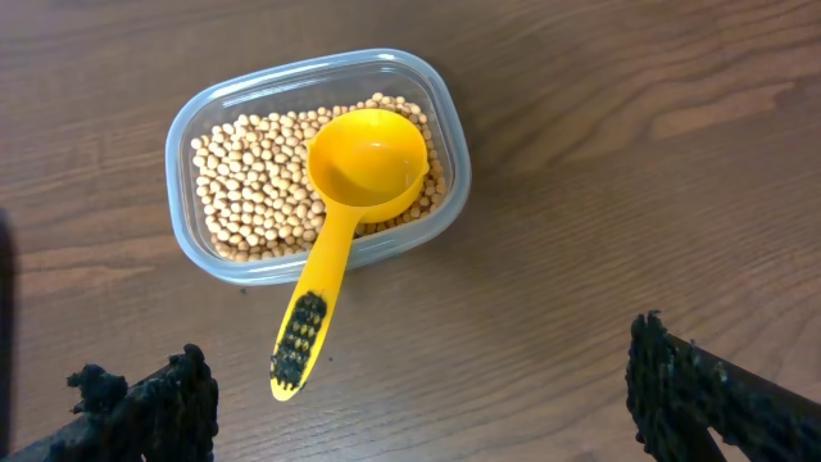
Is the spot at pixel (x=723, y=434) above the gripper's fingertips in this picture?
No.

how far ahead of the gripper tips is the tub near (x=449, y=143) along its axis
About 15.6 cm, forward only.

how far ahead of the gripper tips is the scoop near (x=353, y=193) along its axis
About 14.9 cm, forward only.

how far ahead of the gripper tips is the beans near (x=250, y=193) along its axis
About 15.2 cm, forward only.

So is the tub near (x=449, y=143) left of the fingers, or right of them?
My answer: right.

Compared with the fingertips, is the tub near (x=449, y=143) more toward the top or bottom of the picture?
The tub near (x=449, y=143) is closer to the top edge than the fingertips.

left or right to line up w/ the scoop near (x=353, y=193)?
I'm going with left.

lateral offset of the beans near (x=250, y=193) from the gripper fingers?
I'd say 9.0 cm left.

